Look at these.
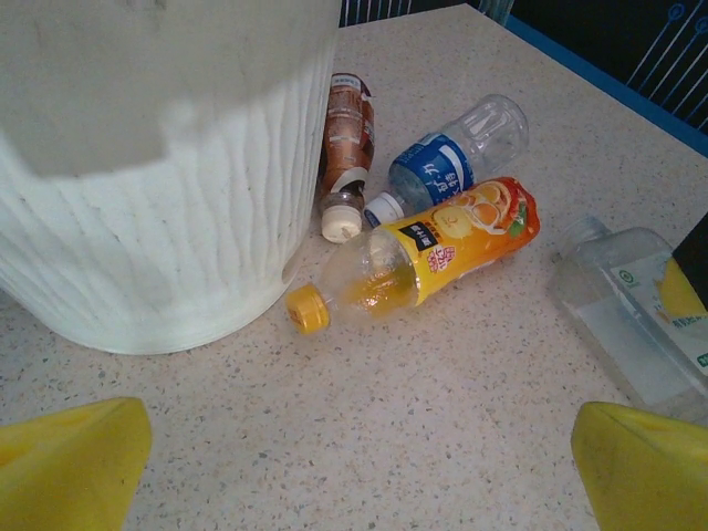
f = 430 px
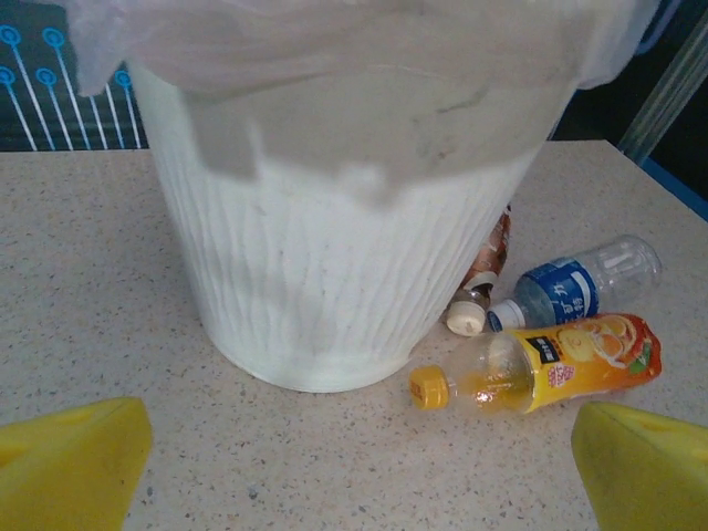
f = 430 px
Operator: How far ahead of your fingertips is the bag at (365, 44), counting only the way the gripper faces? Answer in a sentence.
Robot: Depth-wise, along the approach, the bag at (365, 44) lies in front of the fingers by 0.079 m.
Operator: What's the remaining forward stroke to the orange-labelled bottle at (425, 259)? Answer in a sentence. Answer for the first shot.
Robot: The along-axis distance from the fingertips to the orange-labelled bottle at (425, 259) works out to 0.191 m.
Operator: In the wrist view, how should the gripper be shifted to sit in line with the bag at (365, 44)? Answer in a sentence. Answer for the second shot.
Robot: Getting the TCP in line with the bag at (365, 44) takes 0.001 m right and 0.073 m up.
